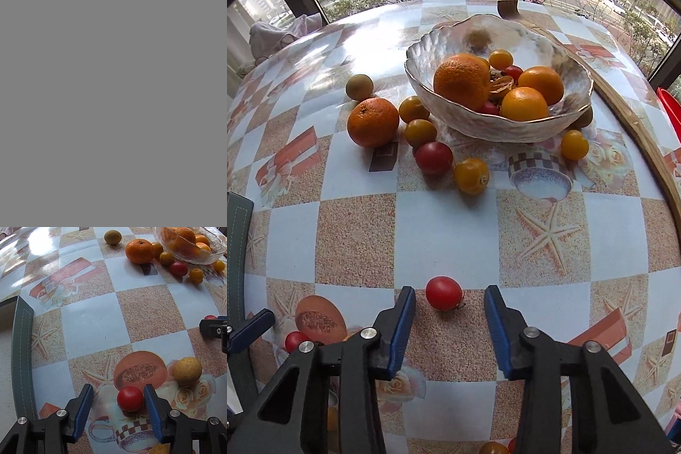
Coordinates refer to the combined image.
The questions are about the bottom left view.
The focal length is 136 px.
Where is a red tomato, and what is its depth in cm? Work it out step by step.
Location: (129, 398)
Edges: (116, 399), (143, 399)
Span in the image = 143 - 116 = 27 px
Actual span ≈ 2.3 cm
Distance = focal length × actual span / span in the image = 136 × 2.3 / 27 = 11.6 cm
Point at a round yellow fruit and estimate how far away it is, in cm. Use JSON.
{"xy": [188, 370], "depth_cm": 10.8}
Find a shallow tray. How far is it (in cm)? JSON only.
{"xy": [23, 355], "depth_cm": 11.5}
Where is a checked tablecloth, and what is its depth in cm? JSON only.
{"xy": [93, 320], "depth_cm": 13.9}
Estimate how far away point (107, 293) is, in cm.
14.6
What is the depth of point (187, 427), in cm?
6.2
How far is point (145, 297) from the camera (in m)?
0.145
